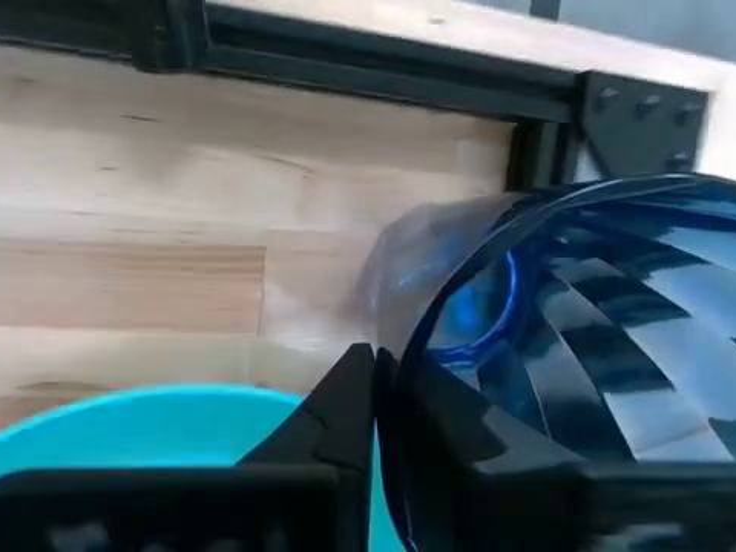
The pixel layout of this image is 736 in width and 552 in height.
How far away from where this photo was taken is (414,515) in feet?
0.273

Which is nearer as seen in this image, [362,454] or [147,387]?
[362,454]

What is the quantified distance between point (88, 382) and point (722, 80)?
324 mm

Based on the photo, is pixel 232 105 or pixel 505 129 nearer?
pixel 232 105

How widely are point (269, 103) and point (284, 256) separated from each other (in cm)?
6.1

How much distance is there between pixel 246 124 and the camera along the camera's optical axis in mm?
190

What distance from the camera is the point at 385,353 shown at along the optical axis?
0.330ft

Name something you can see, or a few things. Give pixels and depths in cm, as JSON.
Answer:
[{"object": "black frame rail", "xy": [359, 62], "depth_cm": 19.1}]

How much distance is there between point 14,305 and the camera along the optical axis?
0.576ft

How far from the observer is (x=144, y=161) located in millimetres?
181

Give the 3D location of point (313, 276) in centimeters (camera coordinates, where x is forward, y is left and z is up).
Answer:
(20.8, 2.3, 0.0)

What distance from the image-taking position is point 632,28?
23.5 cm

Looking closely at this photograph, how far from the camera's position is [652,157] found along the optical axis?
219 mm

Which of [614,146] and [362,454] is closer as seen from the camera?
[362,454]

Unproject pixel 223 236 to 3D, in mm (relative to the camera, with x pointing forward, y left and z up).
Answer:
(194, 58, 15)

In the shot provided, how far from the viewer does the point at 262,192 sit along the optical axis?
19.6 centimetres

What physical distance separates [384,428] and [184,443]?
0.123 metres
